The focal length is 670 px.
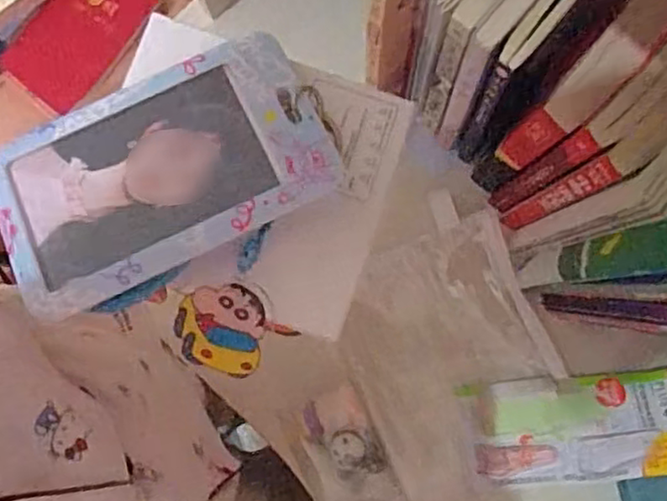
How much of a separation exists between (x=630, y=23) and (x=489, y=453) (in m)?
0.386

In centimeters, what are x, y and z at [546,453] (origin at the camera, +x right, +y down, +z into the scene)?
(19.4, 18.5, 60.2)

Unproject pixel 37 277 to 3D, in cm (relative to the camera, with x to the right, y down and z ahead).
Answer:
(-9.4, 0.9, 21.8)

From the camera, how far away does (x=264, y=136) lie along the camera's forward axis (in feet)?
0.741

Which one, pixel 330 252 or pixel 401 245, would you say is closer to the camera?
pixel 330 252

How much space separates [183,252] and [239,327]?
0.113ft

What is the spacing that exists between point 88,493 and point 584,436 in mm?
459

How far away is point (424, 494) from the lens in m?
0.624

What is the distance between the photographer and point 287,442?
59.6 centimetres

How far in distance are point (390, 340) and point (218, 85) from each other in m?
0.461

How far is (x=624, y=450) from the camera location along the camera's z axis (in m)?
0.586

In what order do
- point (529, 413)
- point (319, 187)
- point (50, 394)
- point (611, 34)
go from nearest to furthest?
point (319, 187)
point (50, 394)
point (611, 34)
point (529, 413)

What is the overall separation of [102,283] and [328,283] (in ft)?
0.239

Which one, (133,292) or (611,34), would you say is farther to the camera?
(611,34)

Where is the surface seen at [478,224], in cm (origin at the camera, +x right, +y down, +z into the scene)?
(14.3, -2.6, 65.6)

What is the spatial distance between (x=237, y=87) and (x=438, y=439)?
485mm

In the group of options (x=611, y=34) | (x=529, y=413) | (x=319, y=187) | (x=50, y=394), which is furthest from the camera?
(x=529, y=413)

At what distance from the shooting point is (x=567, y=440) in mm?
599

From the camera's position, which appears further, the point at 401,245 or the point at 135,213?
the point at 401,245

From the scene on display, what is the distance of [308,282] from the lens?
9.08 inches

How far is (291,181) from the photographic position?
218 millimetres

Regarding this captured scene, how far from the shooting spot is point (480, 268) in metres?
0.653

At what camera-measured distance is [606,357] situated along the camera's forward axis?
2.157ft
